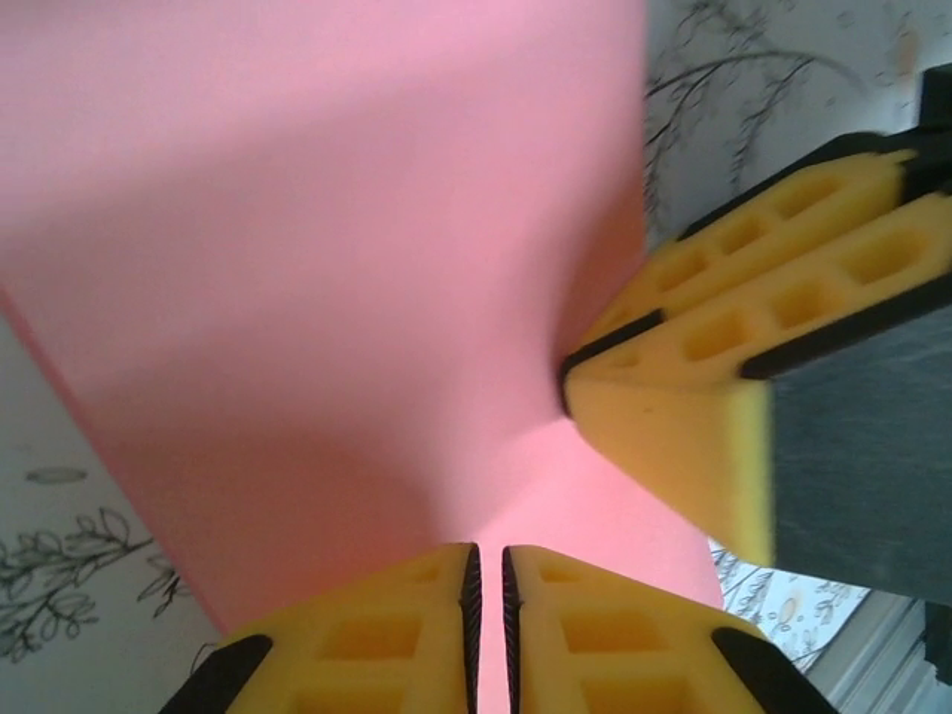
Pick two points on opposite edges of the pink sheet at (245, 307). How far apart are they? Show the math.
Physical span ≈ 9.6 cm
Edges: (17, 319), (614, 288)
Span in the image = √((614 − 17)² + (319 − 288)²) = 598 px
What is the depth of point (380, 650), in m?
0.070
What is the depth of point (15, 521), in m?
0.069
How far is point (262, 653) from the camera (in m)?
0.061
